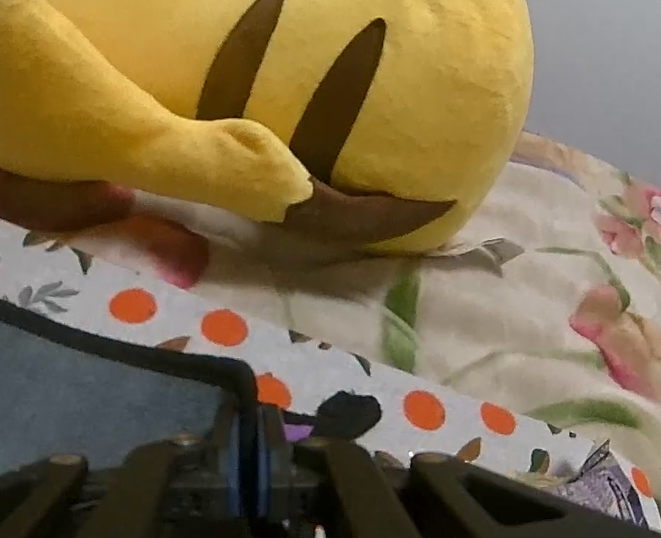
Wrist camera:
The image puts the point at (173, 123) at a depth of 9.3 inches.
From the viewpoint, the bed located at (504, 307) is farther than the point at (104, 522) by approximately 11.3 inches.
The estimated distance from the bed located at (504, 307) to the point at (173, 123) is 9.4 inches.
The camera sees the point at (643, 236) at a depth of 21.3 inches.
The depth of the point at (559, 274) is 16.1 inches.
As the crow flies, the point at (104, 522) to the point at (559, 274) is 16.1 inches.
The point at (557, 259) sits 16.9 inches from the camera.
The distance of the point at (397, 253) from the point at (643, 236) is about 14.6 inches.
